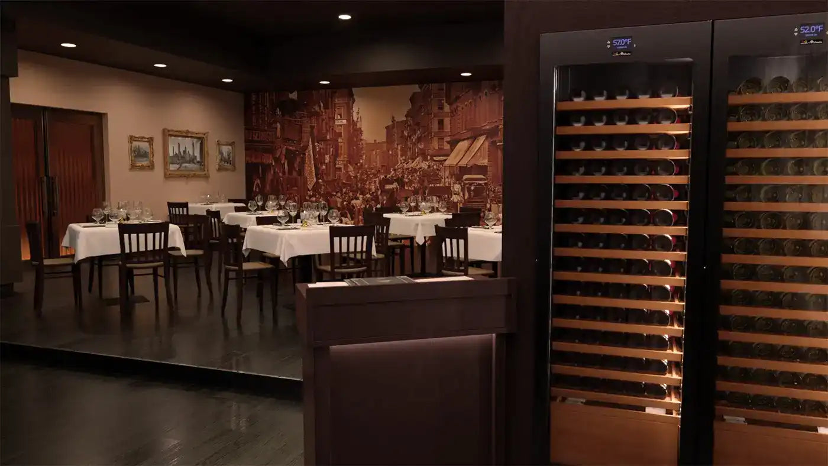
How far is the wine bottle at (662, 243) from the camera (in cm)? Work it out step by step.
Edges: (651, 242), (675, 242)
True span ≈ 11.2 cm
Span in pixels = 675 - 651 = 24 px
Focal length ≈ 630 px
Depth = focal length × true span / span in pixels = 630 × 11.2 / 24 = 294.0 cm
